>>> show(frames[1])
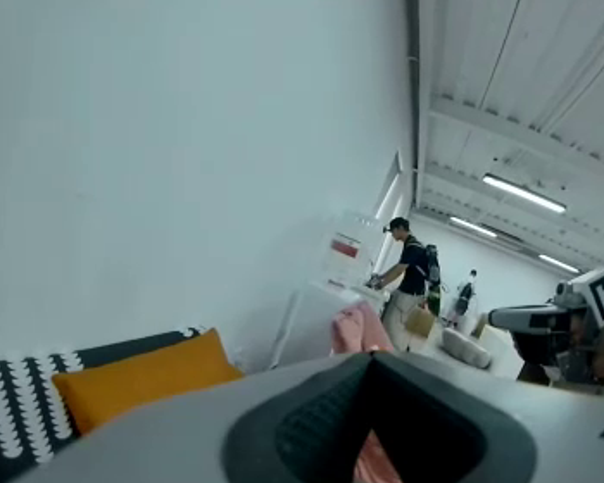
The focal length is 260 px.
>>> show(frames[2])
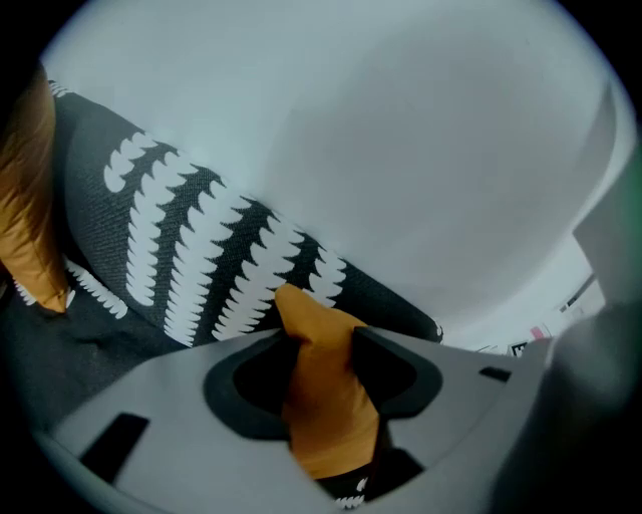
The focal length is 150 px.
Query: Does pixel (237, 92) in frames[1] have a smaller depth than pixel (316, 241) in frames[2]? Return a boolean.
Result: False
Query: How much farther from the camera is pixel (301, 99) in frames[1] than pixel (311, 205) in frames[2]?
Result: 78.0 cm
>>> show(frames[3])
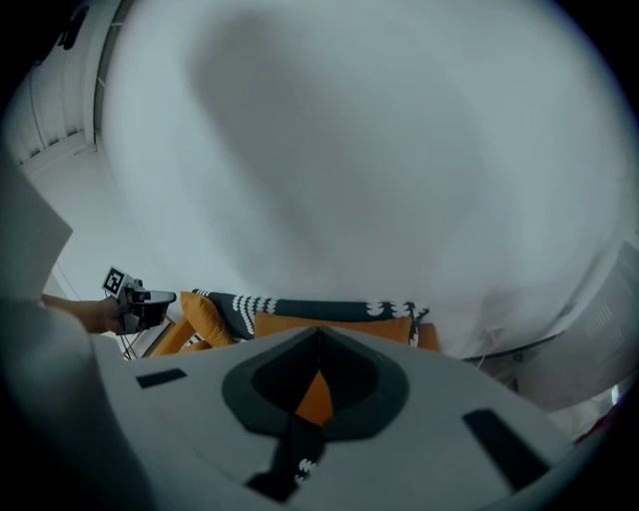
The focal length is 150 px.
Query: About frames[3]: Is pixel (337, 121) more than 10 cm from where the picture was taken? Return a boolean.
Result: True
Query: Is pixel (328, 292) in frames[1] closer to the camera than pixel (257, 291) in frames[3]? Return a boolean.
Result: False
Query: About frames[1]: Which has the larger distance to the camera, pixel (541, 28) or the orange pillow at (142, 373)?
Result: Pixel (541, 28)
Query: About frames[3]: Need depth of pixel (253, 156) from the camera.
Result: 27.1 cm
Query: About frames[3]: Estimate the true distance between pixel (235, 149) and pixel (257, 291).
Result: 53.0 cm
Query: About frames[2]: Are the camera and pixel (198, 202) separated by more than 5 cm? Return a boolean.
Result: True
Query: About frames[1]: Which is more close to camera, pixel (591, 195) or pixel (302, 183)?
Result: Pixel (302, 183)
